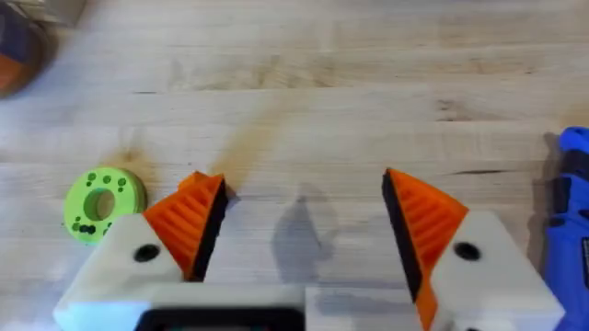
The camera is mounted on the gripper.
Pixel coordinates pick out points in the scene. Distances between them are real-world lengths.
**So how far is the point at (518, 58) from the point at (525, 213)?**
~17.8 cm

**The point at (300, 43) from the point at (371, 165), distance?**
~17.7 cm

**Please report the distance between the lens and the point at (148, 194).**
~39.7 cm

